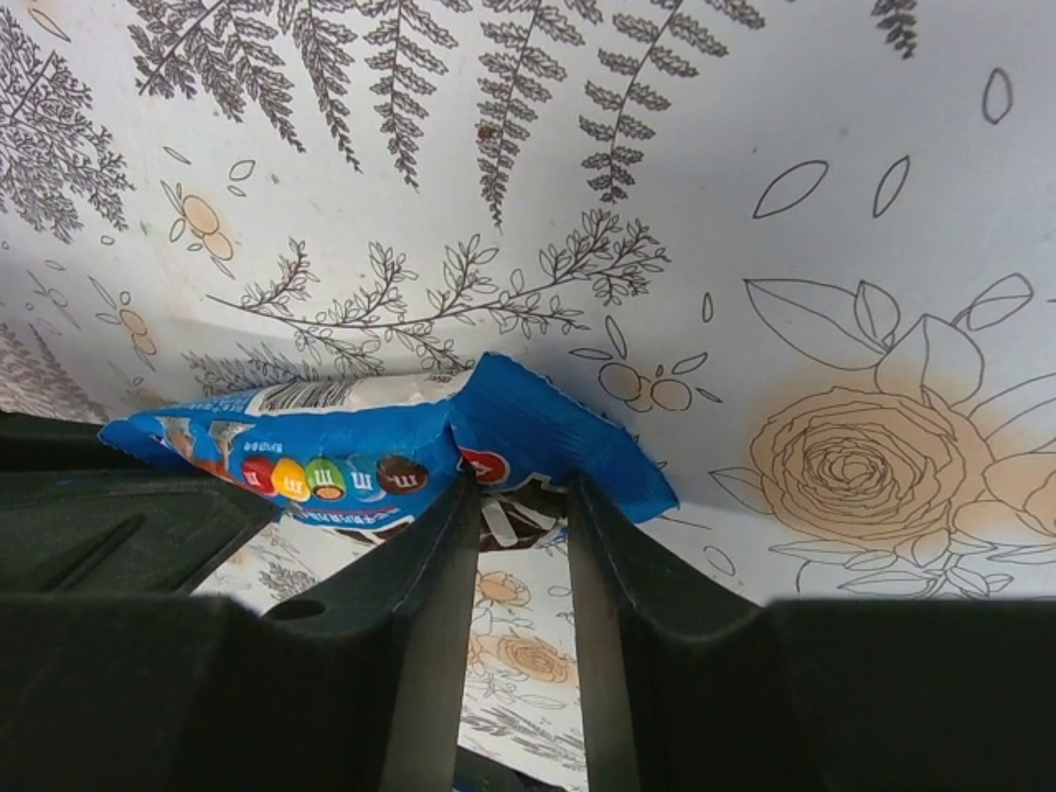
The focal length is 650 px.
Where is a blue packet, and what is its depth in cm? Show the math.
Location: (357, 454)
Edges: (384, 377), (390, 527)
Apparent span = √((390 − 384)² + (527 − 377)²) = 150 px
Physical span ≈ 3.5 cm
Distance from the camera = focal length × physical span / apparent span = 650 × 3.5 / 150 = 15.2 cm
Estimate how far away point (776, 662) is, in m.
0.033
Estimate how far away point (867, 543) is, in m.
0.134
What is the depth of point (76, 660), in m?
0.031
